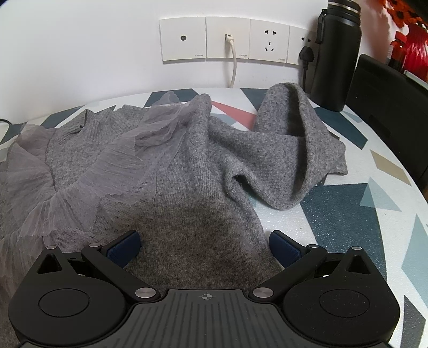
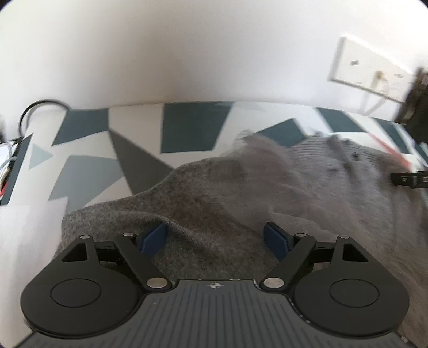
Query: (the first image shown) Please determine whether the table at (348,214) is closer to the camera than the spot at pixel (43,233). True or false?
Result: False.
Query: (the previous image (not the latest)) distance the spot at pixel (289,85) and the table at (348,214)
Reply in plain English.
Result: The distance of the spot at pixel (289,85) from the table at (348,214) is about 177 mm.
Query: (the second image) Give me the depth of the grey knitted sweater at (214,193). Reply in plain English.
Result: The depth at the grey knitted sweater at (214,193) is 172 mm.
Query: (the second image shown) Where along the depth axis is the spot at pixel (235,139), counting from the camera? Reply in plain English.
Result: The spot at pixel (235,139) lies at roughly 246 mm from the camera.
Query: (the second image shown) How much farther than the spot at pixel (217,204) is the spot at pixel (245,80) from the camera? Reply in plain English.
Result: The depth gap between the spot at pixel (217,204) and the farther spot at pixel (245,80) is 130 mm.
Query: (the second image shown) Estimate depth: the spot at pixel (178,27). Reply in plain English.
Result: The estimated depth of the spot at pixel (178,27) from the camera is 216 mm.
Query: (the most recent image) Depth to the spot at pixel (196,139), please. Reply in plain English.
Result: The camera sees the spot at pixel (196,139) at a depth of 243 mm.
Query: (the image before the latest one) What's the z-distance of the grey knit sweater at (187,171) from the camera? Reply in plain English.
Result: The camera sees the grey knit sweater at (187,171) at a depth of 190 mm.
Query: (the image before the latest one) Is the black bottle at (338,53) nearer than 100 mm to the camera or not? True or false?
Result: False.
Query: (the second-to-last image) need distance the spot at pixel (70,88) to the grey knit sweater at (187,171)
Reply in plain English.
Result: From the spot at pixel (70,88) to the grey knit sweater at (187,171) it is 382 mm.
